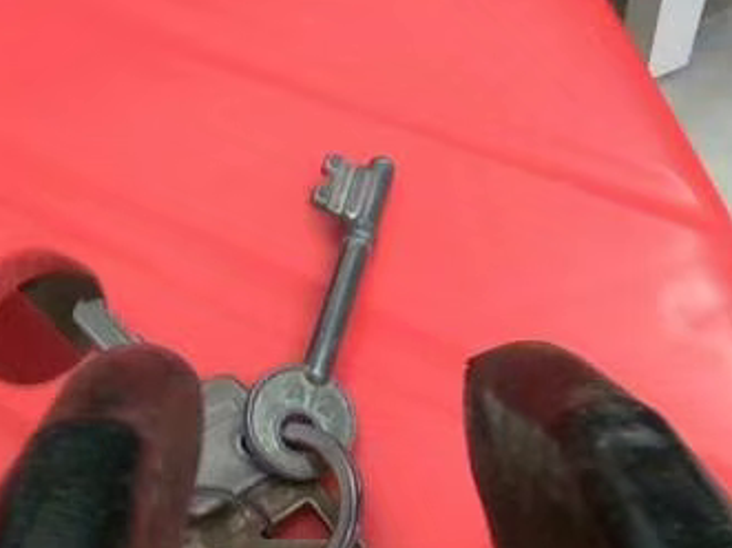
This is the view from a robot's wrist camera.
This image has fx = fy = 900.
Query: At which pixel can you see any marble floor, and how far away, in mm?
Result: I can't see the marble floor here.
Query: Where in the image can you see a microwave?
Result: I can't answer that: there isn't a microwave in the photo.
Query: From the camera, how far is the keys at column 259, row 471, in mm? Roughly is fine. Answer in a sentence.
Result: The picture puts the keys at column 259, row 471 at a depth of 140 mm.
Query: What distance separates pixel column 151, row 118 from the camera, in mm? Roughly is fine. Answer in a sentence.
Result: Measured from the camera, pixel column 151, row 118 is 184 mm away.
